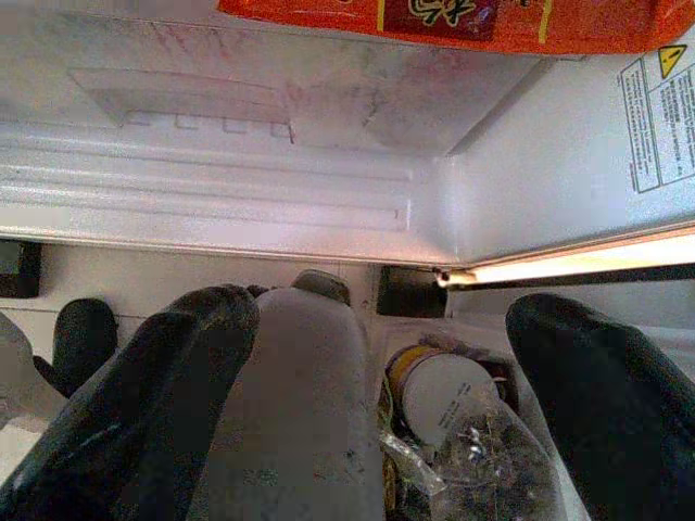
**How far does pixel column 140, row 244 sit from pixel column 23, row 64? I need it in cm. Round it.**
18 centimetres

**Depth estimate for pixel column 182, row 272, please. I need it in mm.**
538 millimetres

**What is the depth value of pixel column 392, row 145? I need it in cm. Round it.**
43 centimetres

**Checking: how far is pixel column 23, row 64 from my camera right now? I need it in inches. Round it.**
13 inches

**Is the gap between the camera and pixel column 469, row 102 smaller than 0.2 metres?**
no

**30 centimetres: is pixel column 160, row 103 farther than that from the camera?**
yes

